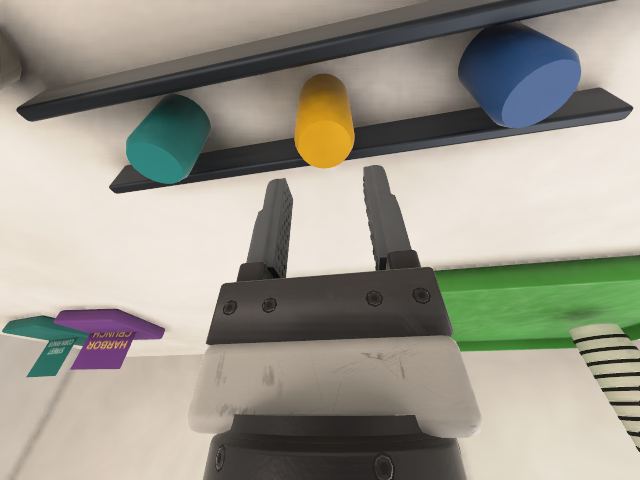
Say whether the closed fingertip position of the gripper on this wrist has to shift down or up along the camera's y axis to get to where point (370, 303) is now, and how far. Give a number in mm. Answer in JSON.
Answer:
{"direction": "down", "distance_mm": 49}

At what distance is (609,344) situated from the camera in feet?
1.688

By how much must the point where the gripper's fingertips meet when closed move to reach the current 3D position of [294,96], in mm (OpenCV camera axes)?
(-23, -83, 54)

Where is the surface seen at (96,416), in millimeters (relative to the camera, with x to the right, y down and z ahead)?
(-1313, 1037, 1341)

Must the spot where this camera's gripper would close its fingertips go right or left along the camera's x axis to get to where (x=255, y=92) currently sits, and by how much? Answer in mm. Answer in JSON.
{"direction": "left", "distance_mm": 54}

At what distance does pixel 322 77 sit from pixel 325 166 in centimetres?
6.5

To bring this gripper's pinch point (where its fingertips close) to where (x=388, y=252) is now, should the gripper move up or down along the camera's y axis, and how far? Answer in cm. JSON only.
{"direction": "down", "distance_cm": 3.6}

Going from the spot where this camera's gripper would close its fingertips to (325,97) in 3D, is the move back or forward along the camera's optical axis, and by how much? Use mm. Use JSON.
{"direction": "forward", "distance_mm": 19}

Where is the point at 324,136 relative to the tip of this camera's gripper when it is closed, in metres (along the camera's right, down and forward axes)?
(0.000, -0.034, 0.016)

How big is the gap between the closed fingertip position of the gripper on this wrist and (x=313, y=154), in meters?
0.038

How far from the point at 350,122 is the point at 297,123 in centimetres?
3.4

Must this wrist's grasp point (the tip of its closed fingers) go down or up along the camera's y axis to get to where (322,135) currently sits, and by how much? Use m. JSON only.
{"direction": "up", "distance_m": 0.034}

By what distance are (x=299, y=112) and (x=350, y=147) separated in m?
0.042

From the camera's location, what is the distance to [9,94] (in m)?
0.179

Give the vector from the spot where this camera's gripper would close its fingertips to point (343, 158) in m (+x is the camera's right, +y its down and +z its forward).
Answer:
(0.013, -0.024, 0.029)

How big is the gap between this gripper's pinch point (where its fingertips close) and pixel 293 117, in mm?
103

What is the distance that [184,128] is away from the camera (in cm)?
16.6

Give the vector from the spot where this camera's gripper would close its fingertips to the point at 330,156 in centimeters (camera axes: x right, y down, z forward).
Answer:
(0.4, -2.5, 2.8)

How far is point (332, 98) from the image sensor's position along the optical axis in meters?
0.146

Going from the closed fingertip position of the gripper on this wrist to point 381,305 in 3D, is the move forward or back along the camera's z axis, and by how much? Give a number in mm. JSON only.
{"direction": "back", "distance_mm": 62}
